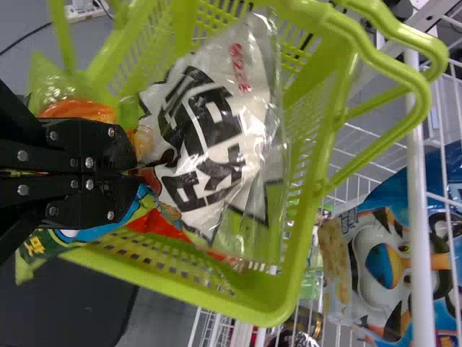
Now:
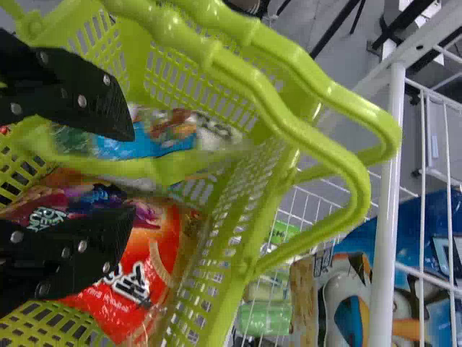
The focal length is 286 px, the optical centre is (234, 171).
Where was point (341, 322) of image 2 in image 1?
[371, 267]
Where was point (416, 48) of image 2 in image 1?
[427, 18]
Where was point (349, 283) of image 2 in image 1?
[376, 233]
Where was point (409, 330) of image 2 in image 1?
[433, 262]
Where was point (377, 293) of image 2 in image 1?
[414, 215]
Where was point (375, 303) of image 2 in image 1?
[413, 223]
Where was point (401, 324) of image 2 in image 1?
hidden
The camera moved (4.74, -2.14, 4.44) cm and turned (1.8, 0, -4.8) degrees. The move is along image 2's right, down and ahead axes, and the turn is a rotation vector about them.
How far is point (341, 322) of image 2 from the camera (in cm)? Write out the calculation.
Match in image 1: (371, 267)
Lens distortion: small
With the camera's turn undone = (371, 267) rotated by (-1.8, 0, 4.8) degrees = (364, 288)
Shift in y = 288 − 322 = -34 px
Pixels from centre = 288 − 171 = 117 px
Depth = (focal length × move down − pixels from centre × move ahead) ÷ shift = (286 × (-2.14) − 117 × 4.44) ÷ (-34) = (-612.04 − 519.48) ÷ (-34) = -1131.52 ÷ (-34) = 33.3 cm
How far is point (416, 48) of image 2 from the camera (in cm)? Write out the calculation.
Match in image 1: (427, 18)
Lens distortion: small
With the camera's turn undone = (427, 18) rotated by (-1.8, 0, 4.8) degrees = (436, 46)
Shift in x = 436 − 416 = 20 px
Pixels from centre = 436 − 234 = 202 px
Depth = (focal length × move right − pixels from centre × move ahead) ÷ shift = (286 × 4.74 − 202 × 4.44) ÷ 20 = (1355.64 − 896.88) ÷ 20 = 458.76 ÷ 20 = 22.9 cm
